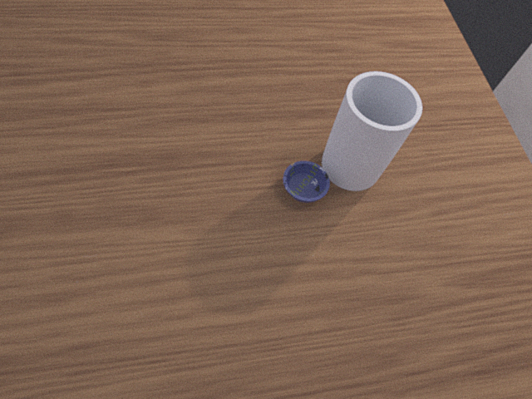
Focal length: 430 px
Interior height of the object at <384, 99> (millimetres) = 106
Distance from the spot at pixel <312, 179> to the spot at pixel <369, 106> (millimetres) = 98
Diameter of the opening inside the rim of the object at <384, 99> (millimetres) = 62
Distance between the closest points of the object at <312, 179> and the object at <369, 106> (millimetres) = 7
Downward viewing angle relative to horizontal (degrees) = 60
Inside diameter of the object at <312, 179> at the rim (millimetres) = 43
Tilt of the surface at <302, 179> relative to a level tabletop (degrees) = 0
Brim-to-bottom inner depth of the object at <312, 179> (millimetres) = 12
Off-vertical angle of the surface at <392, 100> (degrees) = 0
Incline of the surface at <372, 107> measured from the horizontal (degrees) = 90
